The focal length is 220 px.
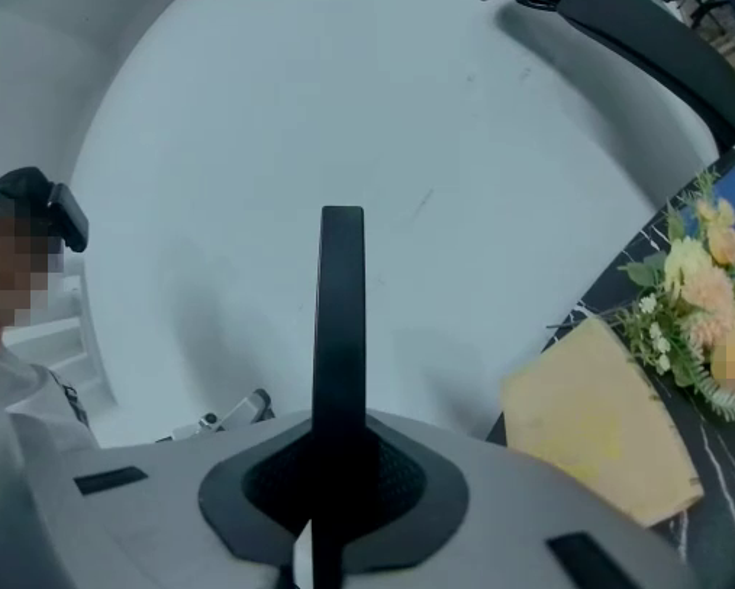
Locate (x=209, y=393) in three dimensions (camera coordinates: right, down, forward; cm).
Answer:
(-40.7, 26.4, 45.8)

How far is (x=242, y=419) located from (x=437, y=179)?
0.457 meters

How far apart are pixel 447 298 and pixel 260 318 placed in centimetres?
36.3

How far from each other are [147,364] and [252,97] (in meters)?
0.816

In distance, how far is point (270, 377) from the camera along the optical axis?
43.1 cm

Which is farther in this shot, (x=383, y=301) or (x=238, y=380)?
(x=238, y=380)

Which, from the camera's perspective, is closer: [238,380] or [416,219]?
[416,219]

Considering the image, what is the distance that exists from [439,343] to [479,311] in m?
0.090

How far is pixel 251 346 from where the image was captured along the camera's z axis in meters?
0.425

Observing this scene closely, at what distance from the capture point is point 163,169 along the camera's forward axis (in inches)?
15.30

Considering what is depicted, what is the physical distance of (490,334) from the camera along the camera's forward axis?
0.373m

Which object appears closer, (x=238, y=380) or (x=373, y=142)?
(x=373, y=142)

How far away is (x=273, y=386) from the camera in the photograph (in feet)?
1.421

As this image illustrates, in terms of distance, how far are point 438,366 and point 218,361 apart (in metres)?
0.489

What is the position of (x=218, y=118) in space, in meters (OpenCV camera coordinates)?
(-0.342, -0.420, 0.360)

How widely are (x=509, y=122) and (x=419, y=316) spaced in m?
0.412

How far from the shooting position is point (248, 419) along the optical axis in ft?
0.692

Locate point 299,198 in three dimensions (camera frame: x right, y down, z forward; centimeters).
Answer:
(-12.5, -18.1, 37.4)

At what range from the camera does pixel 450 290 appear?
373mm

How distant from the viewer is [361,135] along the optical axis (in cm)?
34.8

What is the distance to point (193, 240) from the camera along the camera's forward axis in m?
0.407
